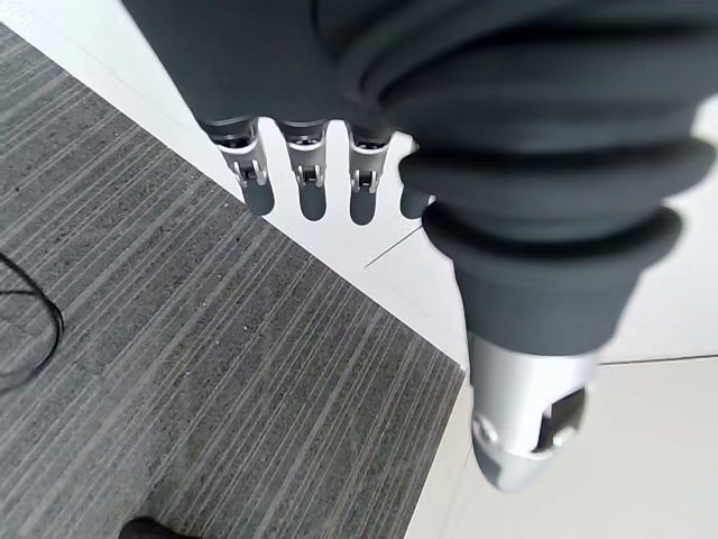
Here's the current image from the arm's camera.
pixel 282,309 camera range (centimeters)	71.9
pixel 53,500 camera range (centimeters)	51.0
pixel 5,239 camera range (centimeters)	56.8
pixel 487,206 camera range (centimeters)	4.9
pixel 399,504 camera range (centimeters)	70.9
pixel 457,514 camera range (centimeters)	62.1
